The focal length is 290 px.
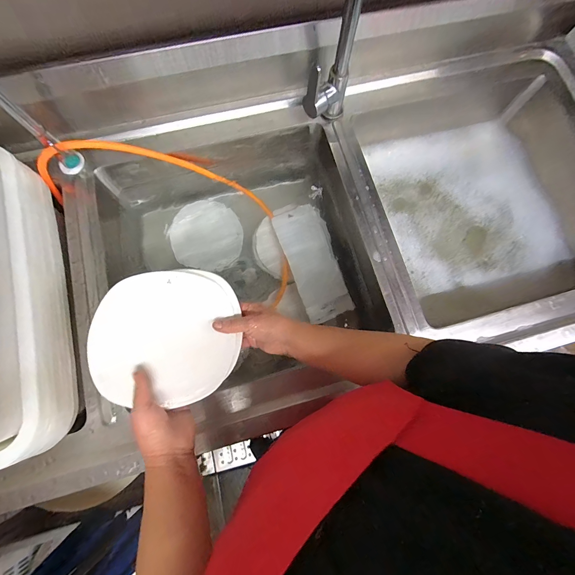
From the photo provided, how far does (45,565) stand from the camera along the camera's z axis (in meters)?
0.509

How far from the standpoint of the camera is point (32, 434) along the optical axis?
39.9 centimetres

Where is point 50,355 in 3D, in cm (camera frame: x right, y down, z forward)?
(-36.7, 10.5, 44.3)

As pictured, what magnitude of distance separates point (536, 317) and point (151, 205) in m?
0.873

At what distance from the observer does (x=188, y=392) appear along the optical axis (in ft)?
1.302

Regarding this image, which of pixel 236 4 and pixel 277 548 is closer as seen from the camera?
pixel 277 548

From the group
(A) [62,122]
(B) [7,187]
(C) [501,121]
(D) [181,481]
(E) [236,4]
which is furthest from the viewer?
(C) [501,121]

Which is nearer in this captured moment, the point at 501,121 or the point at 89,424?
the point at 89,424

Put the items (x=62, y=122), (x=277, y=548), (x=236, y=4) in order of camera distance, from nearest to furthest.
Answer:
1. (x=277, y=548)
2. (x=236, y=4)
3. (x=62, y=122)

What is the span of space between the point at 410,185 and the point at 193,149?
55.9cm

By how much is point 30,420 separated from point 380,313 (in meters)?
0.590

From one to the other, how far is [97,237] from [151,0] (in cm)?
45.2

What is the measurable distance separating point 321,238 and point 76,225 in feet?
1.722

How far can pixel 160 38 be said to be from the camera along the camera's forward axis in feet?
1.884

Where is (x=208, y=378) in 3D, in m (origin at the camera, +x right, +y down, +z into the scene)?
(-0.114, 0.131, 0.410)

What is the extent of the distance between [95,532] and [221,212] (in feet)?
2.443

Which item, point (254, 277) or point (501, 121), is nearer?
point (254, 277)

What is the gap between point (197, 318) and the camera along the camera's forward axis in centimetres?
44.0

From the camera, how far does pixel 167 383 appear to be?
39.9cm

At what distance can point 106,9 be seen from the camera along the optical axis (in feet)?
1.759

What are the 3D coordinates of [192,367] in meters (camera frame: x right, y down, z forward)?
(-0.138, 0.116, 0.415)

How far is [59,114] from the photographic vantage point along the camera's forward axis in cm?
59.3

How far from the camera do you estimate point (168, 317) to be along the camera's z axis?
1.414 feet
